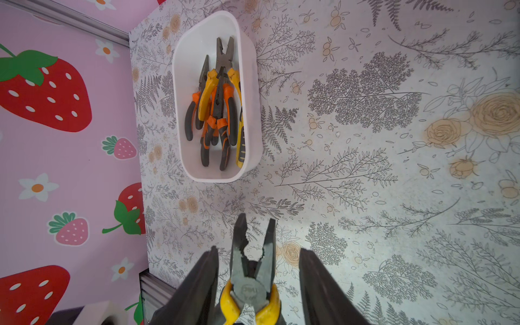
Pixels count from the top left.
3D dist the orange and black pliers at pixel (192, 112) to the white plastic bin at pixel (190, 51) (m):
0.111
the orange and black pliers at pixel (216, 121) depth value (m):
0.347
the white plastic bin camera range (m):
0.352
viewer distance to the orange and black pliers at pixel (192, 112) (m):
0.350
